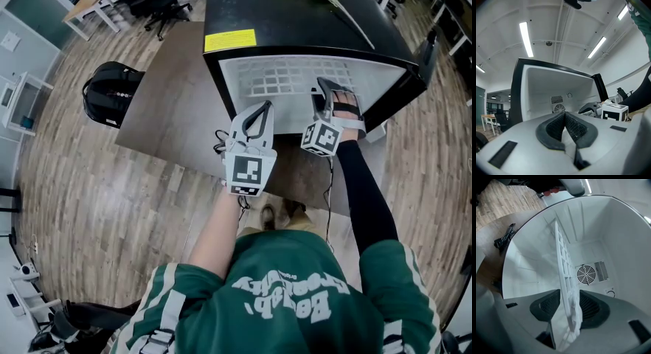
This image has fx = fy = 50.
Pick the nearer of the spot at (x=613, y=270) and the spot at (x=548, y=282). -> spot at (x=613, y=270)
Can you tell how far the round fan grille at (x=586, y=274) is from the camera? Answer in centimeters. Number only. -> 21.5
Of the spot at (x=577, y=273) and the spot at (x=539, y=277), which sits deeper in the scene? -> spot at (x=539, y=277)
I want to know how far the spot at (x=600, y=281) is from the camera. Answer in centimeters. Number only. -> 18.9
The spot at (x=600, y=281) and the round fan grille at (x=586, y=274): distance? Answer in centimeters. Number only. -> 7.3
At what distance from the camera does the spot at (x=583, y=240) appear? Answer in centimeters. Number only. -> 23.5
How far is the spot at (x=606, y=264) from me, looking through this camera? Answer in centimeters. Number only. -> 19.3
